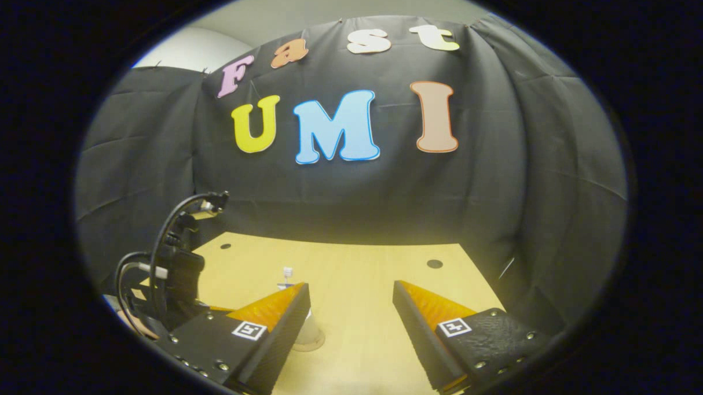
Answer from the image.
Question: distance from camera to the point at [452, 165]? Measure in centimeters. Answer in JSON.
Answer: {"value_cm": 58.3}

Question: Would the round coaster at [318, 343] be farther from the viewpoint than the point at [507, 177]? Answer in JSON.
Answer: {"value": false}

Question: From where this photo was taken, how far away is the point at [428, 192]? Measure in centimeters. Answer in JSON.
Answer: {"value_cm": 63.0}

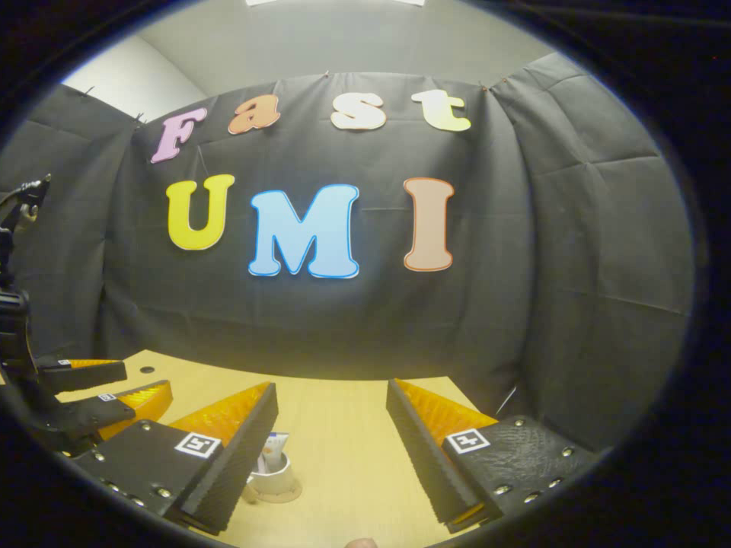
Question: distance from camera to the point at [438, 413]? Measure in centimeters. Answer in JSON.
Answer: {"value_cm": 10.1}

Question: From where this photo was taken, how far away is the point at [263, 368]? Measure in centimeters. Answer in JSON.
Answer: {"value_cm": 73.1}

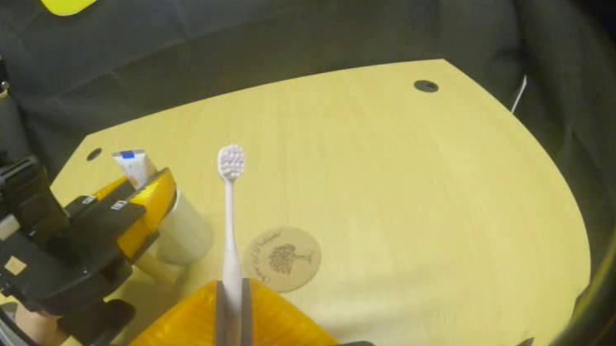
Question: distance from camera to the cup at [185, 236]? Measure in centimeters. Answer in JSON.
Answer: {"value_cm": 23.7}

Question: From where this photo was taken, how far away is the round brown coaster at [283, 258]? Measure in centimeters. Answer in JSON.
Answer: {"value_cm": 25.9}

